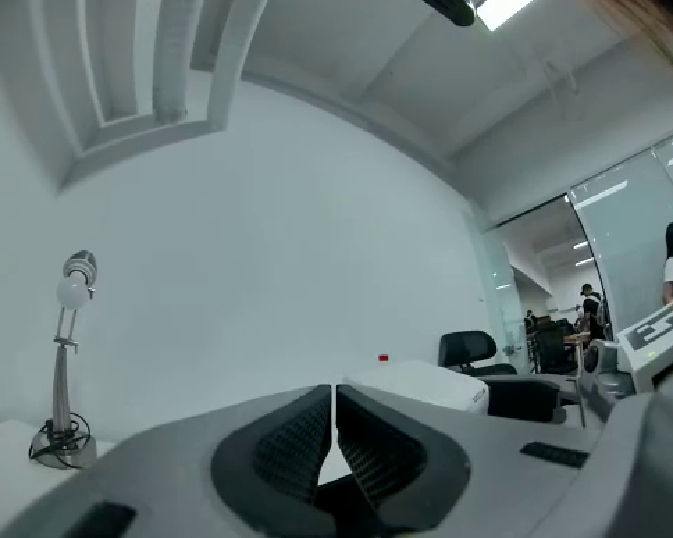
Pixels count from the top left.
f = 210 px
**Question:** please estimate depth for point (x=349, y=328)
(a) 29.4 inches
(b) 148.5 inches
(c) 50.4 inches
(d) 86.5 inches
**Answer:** a

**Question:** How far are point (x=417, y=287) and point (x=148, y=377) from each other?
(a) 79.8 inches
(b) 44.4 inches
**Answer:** b

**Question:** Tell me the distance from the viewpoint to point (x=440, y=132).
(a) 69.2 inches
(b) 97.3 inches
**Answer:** b

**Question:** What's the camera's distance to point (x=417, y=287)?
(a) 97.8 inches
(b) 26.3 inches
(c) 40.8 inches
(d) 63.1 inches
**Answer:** c

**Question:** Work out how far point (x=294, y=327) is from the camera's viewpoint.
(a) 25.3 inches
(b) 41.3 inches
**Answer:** a

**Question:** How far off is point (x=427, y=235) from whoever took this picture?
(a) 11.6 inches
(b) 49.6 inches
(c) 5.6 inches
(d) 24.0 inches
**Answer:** b

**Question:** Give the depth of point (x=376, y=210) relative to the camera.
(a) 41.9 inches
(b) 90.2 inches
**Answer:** a

